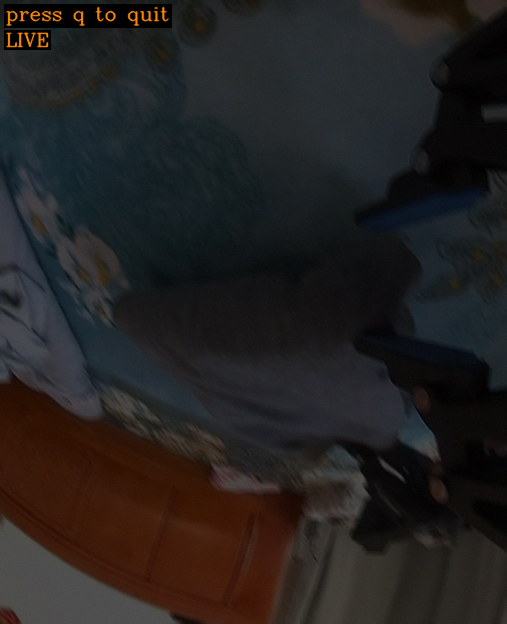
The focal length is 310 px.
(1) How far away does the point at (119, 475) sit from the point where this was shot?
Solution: 86.9 centimetres
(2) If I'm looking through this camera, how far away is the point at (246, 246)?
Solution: 19.7 centimetres
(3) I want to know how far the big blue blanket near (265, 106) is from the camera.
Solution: 12.2 centimetres
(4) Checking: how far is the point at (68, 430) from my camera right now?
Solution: 91.4 centimetres
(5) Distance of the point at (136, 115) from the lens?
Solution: 14.2 centimetres
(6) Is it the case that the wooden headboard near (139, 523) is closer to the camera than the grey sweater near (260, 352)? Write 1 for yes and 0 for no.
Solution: 0
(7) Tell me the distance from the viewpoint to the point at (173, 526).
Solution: 79.9 centimetres
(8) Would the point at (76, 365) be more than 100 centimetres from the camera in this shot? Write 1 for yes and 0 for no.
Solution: 0
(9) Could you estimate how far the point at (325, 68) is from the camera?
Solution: 9.9 centimetres
